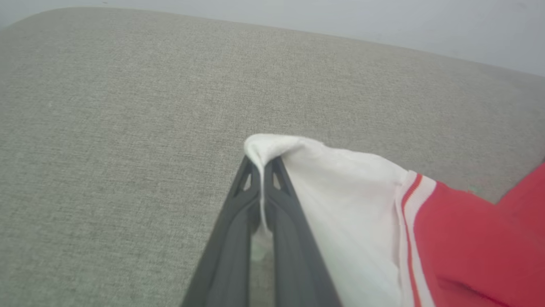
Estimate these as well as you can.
**Question:** Quick one: depth of pixel (x=534, y=152)? [m]
**Answer:** 0.240 m

**Question:** What is the depth value of pixel (x=201, y=182)? [m]
**Answer:** 0.176 m

**Question:** Which lies at the greater depth: pixel (x=438, y=5) or pixel (x=156, y=72)?
**Answer:** pixel (x=438, y=5)

**Question:** Where along the depth axis is pixel (x=314, y=7), counting from the camera? [m]
**Answer:** 0.533 m

**Question:** Estimate the camera's range to pixel (x=302, y=85). [m]
**Answer:** 0.265 m

